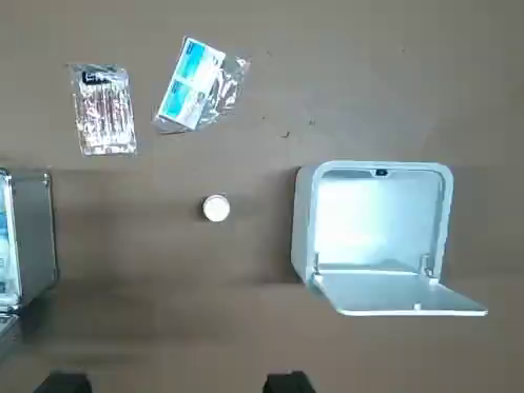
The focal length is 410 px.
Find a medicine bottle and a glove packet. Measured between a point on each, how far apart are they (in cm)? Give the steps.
Medicine bottle: at (217, 209), depth ≈ 49.4 cm
Glove packet: at (199, 83), depth ≈ 51.8 cm
Gap across the image ≈ 16.4 cm
Depth gap = 51.8 − 49.4 = 2.4 cm
Straight-line distance = √(gap across the image² + depth gap²) = √(16.4² + 2.4²) = 16.6 cm
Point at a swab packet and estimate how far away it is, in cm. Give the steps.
Position in the image: (103, 107)
Opposite edges: (97, 64), (108, 155)
Size in pixels = √((108 − 97)² + (155 − 64)²) = 92 px
Real size ≈ 11.4 cm
Depth = focal length × real size ÷ size in pixels = 410 × 11.4 ÷ 92 = 50.8 cm
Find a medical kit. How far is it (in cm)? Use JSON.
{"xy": [33, 239], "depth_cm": 49.0}
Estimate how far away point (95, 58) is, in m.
0.51
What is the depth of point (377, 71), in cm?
51.0
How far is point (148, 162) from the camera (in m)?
0.54
